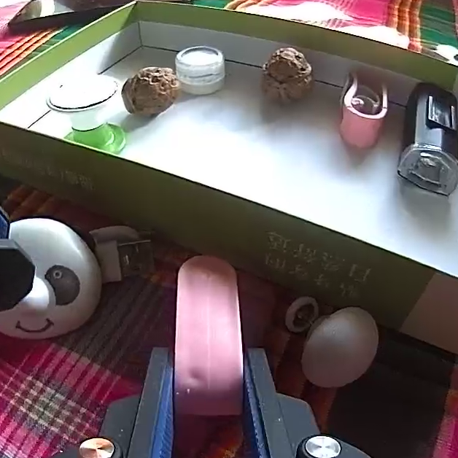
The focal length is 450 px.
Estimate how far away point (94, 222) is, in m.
0.180
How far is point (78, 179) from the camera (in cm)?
17.0
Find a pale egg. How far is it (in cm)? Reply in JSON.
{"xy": [341, 348], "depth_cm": 11.7}
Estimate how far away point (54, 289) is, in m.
0.139
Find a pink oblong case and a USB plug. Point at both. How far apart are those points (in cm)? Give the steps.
Pink oblong case: pixel (206, 330), depth ≈ 11.7 cm
USB plug: pixel (126, 253), depth ≈ 15.7 cm
Difference in the image plane ≈ 3.4 cm
Depth difference = 15.7 - 11.7 = 4.0 cm
Straight-line distance = √(difference in the image plane² + depth difference²) = √(3.4² + 4.0²) = 5.2 cm
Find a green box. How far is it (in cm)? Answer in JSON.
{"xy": [206, 214], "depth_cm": 14.4}
